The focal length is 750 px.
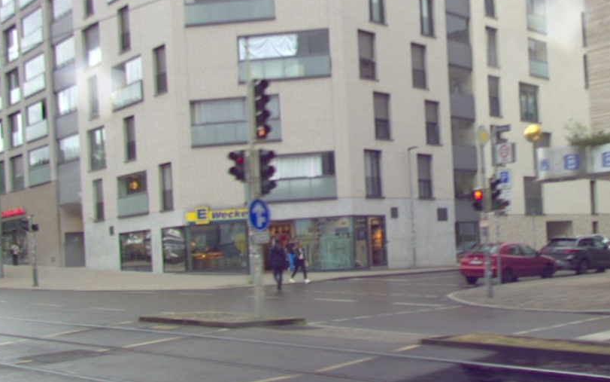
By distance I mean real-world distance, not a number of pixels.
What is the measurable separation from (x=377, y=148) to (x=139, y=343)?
28432mm

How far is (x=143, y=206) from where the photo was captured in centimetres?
4024

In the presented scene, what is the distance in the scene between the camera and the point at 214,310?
1348 cm

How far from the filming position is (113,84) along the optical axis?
42894mm

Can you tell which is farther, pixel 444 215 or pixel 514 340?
pixel 444 215

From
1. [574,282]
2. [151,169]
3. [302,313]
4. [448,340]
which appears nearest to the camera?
[448,340]

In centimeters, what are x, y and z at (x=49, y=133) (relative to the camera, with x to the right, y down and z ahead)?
(-1592, -340, 4927)

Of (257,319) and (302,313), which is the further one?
(302,313)

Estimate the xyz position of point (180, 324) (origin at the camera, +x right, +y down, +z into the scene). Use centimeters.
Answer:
(-195, 205, 1198)

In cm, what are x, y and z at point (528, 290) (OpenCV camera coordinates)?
(532, 229, 1734)

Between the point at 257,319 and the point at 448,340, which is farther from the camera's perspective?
the point at 257,319

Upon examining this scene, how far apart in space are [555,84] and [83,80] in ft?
96.5

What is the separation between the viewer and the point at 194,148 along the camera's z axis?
3734cm

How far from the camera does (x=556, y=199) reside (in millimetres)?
47484

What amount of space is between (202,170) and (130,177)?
9.06 meters

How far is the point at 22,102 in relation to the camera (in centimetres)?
5248

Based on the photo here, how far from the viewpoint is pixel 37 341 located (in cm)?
1061

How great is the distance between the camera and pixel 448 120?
40920mm

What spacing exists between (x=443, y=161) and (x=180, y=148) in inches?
544

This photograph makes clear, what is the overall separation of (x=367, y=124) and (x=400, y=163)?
2844mm

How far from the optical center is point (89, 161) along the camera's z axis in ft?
148

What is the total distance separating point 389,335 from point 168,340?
9.82 feet

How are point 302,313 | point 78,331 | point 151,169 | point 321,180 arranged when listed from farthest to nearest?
point 151,169 → point 321,180 → point 302,313 → point 78,331
